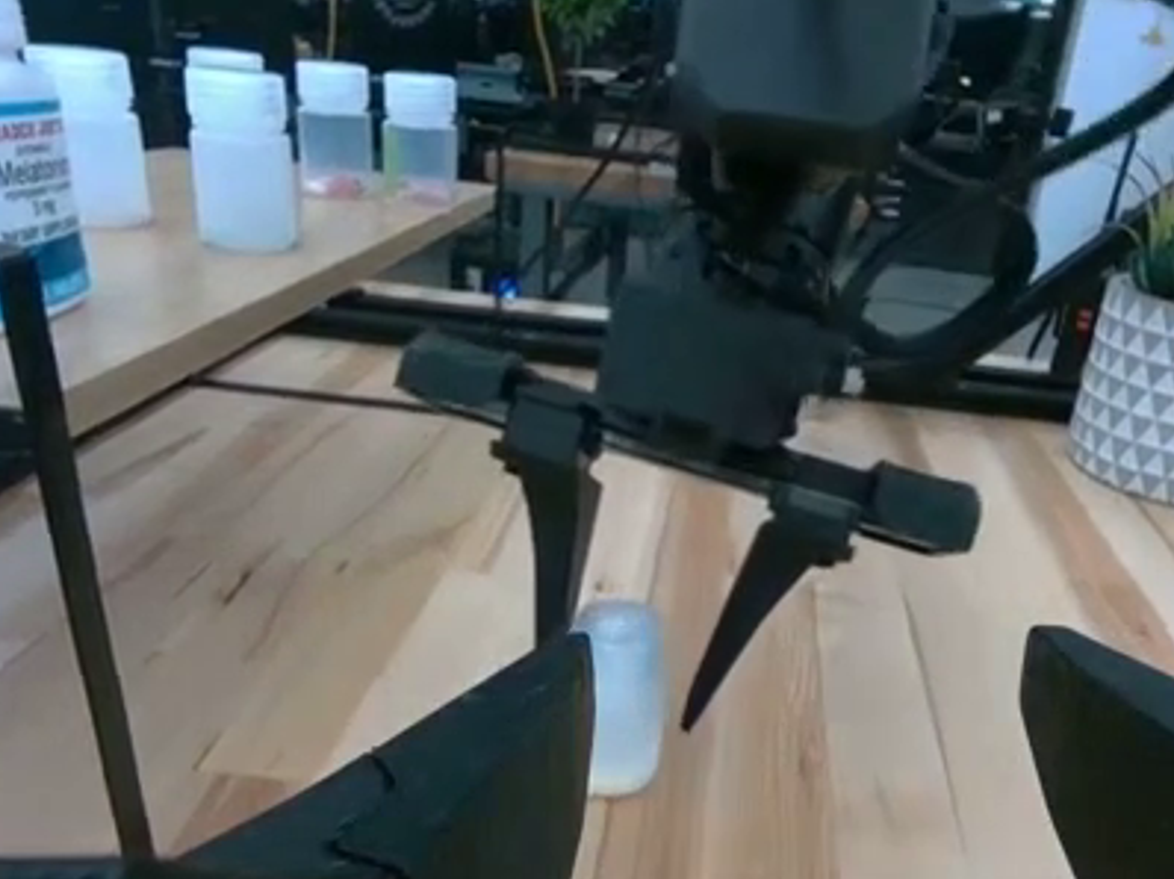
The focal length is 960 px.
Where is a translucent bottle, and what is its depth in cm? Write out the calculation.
Position in the image: (623, 700)
Opposite edges: (613, 598), (635, 791)
Size in pixels = sqrt((635 - 613)^2 + (791 - 598)^2) = 194 px
Actual size ≈ 6.8 cm
Depth = focal length * actual size / size in pixels = 960 * 6.8 / 194 = 33.6 cm
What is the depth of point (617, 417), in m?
0.29
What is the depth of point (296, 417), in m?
0.59
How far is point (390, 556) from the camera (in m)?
0.46
